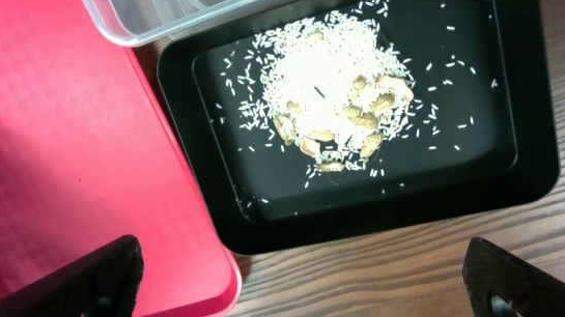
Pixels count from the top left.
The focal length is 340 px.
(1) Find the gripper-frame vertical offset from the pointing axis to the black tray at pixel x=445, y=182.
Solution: You'd move 89 mm down.
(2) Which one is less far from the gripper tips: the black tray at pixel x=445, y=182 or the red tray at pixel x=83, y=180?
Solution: I'd say the black tray.
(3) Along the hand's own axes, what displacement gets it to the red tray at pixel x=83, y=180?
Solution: It's 220 mm left, 113 mm down and 208 mm forward.
